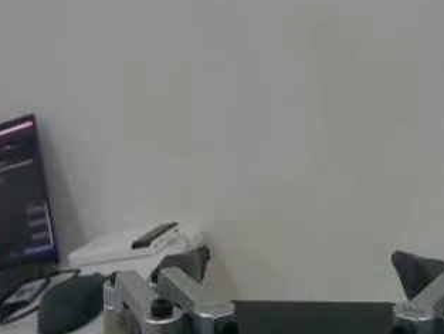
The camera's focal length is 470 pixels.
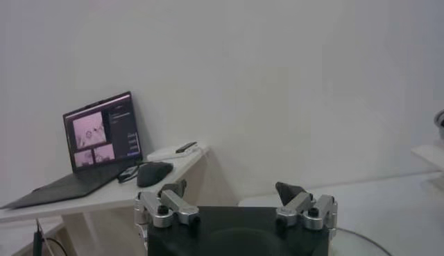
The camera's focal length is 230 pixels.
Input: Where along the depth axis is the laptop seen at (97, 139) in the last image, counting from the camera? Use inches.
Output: 35.1 inches
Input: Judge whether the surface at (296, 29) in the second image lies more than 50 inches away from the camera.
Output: No
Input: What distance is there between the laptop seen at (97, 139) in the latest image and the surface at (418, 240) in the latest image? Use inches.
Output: 39.0 inches
